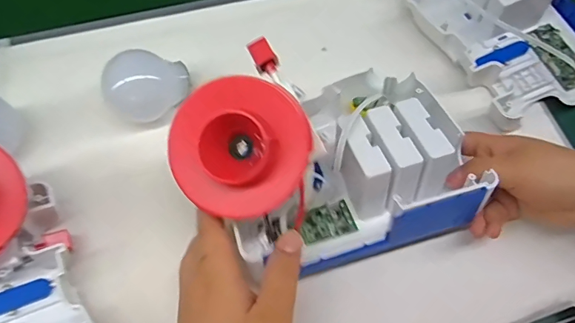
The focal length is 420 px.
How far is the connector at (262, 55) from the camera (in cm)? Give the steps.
Opposite edges: (255, 39), (271, 73)
Real span ≈ 2.7 cm
Apparent span = √((271 − 255)² + (73 − 39)²) = 38 px
Depth = focal length × real span / apparent span = 420 × 2.7 / 38 = 29.8 cm
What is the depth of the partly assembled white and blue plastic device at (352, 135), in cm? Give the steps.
Opposite edges: (253, 40), (422, 240)
Real span ≈ 18.7 cm
Apparent span = √((422 − 253)² + (240 − 40)²) = 262 px
Depth = focal length × real span / apparent span = 420 × 18.7 / 262 = 30.0 cm
